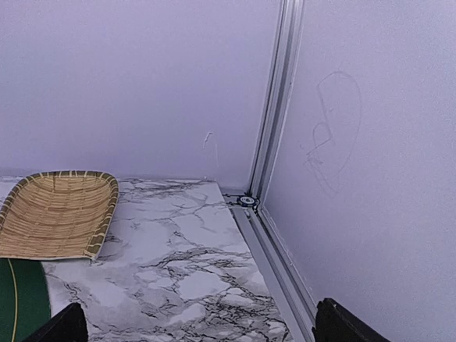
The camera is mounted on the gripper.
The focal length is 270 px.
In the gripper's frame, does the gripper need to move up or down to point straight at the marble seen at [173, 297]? down
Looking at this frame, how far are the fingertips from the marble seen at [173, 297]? ~7.2 inches
